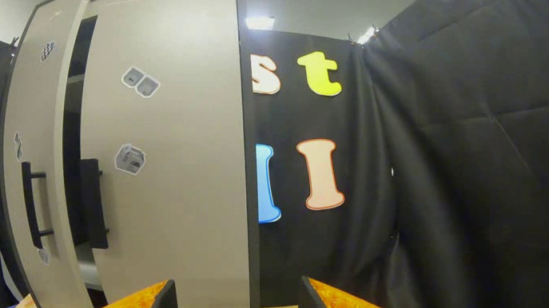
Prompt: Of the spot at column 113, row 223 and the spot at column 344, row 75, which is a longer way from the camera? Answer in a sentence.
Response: The spot at column 344, row 75 is farther.

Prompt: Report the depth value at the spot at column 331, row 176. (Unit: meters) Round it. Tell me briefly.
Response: Estimated at 1.06 m.

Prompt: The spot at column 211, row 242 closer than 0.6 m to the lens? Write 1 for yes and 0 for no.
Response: 1

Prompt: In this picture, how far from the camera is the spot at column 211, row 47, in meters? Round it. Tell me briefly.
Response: 0.33 m or so.

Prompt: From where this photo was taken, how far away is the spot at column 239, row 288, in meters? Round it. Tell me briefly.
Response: About 0.33 m from the camera.

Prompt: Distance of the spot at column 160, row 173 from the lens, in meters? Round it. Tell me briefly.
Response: 0.30 m.

